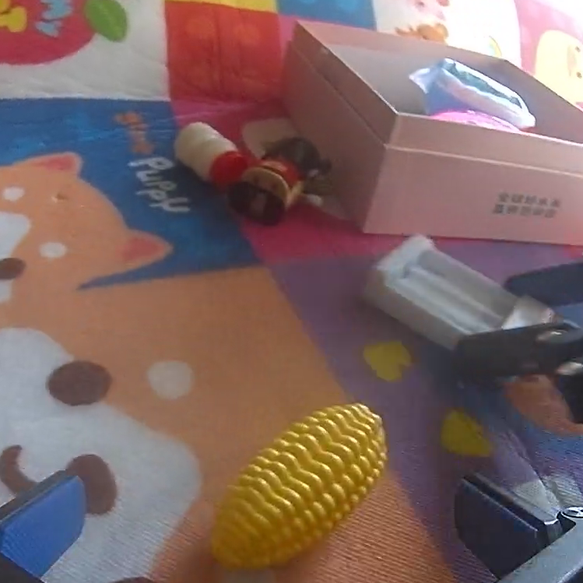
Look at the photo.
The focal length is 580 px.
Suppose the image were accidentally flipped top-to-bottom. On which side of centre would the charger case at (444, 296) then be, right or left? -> Right
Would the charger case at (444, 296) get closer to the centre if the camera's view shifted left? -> No
